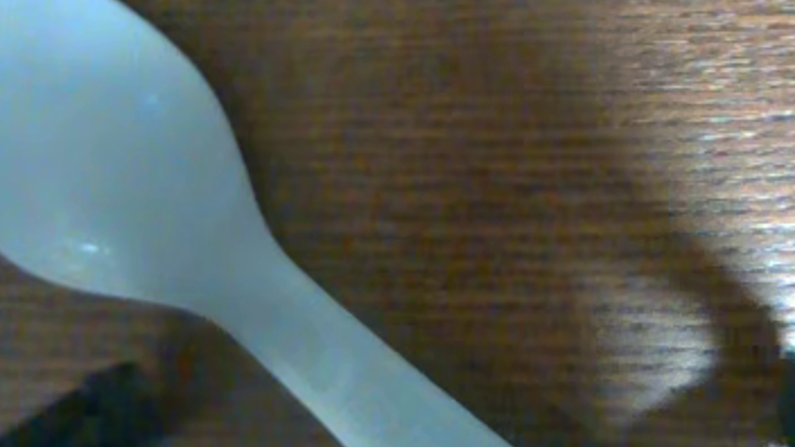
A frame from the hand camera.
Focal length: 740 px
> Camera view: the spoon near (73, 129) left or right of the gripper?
left
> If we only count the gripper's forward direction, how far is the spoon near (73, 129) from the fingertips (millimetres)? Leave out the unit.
10
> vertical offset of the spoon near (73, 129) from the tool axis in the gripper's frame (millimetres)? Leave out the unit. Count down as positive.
-34
